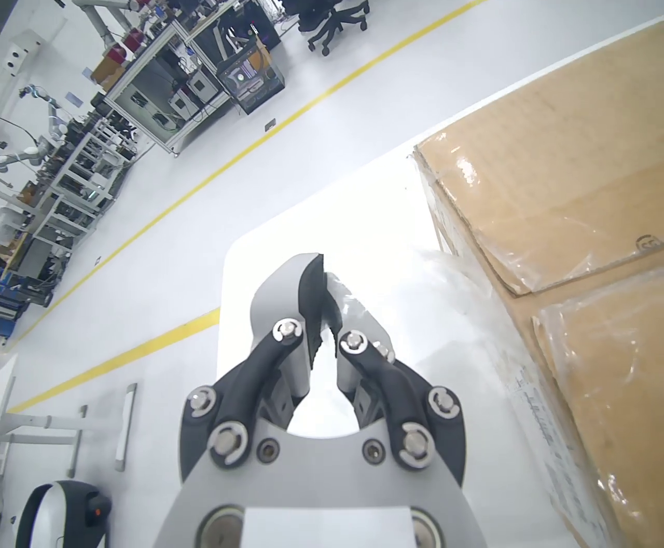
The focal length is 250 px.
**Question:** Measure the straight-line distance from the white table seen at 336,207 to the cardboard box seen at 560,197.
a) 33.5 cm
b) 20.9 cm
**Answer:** a

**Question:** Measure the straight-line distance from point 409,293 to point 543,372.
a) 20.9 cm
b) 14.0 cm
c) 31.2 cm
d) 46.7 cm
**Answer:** a

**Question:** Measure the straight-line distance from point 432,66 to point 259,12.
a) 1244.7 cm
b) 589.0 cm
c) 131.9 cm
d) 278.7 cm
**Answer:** d

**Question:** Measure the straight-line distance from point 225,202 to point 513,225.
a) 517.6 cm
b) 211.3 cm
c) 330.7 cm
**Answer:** b

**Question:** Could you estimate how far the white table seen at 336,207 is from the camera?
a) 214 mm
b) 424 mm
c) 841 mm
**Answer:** b

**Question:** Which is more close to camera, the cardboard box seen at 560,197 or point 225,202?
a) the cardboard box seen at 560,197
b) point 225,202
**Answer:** a

